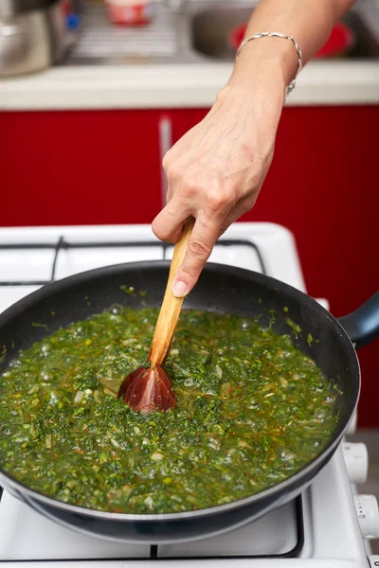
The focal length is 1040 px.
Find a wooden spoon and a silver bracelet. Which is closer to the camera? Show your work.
Wooden spoon: at (153, 374), depth ~ 87.6 cm
Silver bracelet: at (284, 38), depth ~ 98.8 cm
Depths: 87.6 < 98.8
Answer: wooden spoon
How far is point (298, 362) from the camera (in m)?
0.935
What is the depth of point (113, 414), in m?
0.868
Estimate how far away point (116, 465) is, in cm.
81.7
